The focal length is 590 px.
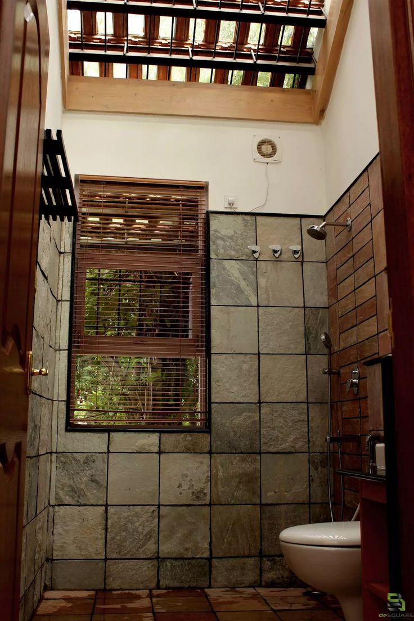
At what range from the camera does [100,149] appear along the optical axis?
362 cm

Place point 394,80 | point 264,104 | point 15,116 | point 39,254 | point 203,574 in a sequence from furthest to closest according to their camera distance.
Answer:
point 264,104 > point 203,574 > point 39,254 > point 15,116 > point 394,80

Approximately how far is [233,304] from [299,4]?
1813 mm

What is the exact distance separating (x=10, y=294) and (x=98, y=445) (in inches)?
86.2

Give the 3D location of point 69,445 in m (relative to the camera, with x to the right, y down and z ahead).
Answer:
(-0.75, 0.74, 3.21)

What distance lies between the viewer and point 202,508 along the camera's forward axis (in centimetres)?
323

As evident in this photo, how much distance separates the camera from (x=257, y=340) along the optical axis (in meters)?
3.46

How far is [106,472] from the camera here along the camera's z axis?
3.21 meters

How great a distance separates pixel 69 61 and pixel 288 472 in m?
2.80

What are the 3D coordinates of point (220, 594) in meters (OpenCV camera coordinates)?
(0.07, 1.48, 3.05)

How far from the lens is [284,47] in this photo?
12.2 ft

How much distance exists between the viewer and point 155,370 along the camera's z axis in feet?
11.2

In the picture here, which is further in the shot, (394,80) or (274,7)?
(274,7)

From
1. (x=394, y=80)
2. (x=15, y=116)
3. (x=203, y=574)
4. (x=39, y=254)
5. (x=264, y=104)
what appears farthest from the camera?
(x=264, y=104)

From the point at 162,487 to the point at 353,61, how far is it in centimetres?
257

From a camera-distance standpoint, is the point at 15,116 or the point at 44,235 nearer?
the point at 15,116

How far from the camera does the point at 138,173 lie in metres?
3.61

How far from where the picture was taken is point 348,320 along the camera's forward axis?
3.26 meters

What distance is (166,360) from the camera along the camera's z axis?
11.3 ft

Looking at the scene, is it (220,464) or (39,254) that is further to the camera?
(220,464)

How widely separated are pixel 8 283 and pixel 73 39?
9.66 ft

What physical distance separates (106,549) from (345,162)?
253cm

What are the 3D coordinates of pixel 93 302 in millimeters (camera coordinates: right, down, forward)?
(-666, -48, 3455)
